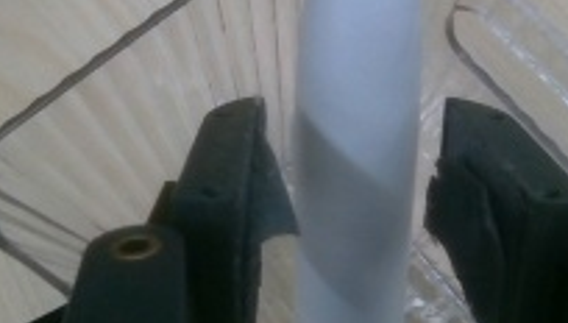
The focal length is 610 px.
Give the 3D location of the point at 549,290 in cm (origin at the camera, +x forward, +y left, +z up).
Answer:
(7.4, -3.2, -1.6)

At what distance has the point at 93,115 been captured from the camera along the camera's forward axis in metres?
0.216

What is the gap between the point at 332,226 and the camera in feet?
0.305

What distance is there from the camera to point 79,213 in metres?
0.205

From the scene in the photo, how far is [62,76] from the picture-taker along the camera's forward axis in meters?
0.220

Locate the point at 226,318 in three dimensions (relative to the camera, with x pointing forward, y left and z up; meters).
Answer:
(0.074, 0.007, -0.019)

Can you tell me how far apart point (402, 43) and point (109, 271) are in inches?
1.89

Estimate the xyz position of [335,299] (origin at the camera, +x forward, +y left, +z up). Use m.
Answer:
(0.098, -0.008, -0.022)

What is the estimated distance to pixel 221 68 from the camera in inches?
8.70

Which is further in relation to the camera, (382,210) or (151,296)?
(382,210)

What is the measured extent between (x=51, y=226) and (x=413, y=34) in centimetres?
15.8

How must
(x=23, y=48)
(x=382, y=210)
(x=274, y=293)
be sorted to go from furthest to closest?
1. (x=23, y=48)
2. (x=274, y=293)
3. (x=382, y=210)

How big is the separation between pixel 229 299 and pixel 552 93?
186mm

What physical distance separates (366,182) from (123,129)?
143 mm

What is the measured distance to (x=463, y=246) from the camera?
0.087 meters

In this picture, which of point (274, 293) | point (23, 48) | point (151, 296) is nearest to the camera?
point (151, 296)

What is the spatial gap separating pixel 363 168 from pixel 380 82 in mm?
13

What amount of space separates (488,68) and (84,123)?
149 mm

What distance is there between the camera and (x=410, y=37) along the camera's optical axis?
0.084 metres

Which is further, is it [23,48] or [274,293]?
[23,48]

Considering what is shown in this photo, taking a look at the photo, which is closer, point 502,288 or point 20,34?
point 502,288

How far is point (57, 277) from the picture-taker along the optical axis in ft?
0.636

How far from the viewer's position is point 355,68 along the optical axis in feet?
0.272
